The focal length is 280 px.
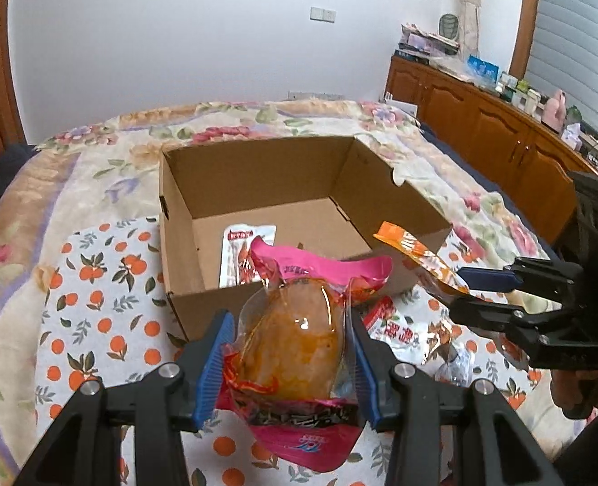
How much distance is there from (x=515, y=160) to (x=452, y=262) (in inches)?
44.11

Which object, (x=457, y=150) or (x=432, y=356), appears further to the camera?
(x=457, y=150)

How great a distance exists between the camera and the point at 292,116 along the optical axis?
2.901ft

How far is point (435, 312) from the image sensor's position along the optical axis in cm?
35.9

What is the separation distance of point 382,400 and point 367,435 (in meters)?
0.230

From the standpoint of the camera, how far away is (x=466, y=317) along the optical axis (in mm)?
156

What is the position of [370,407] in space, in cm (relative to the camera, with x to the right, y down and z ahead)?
(2.1, 4.7, 6.9)

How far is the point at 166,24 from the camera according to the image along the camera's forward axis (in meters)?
1.061

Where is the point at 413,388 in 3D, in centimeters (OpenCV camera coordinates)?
(3.4, 4.2, 6.8)

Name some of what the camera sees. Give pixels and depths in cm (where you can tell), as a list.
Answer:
- open cardboard box (204, 312): 21.0 cm
- wooden sideboard (493, 126): 111.1 cm
- orange-patterned cloth (109, 339): 26.0 cm
- pink-edged clear snack pouch (290, 344)

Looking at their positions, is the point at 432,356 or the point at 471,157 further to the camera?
the point at 471,157

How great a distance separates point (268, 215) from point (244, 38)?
1.477 metres

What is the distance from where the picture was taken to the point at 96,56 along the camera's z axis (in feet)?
3.257

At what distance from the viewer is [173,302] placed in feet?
0.619

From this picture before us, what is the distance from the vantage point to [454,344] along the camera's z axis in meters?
0.302

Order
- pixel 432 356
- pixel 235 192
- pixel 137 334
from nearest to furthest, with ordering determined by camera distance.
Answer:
pixel 137 334 < pixel 432 356 < pixel 235 192

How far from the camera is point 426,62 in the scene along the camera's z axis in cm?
143.8

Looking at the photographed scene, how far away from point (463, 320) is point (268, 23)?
1.797 m
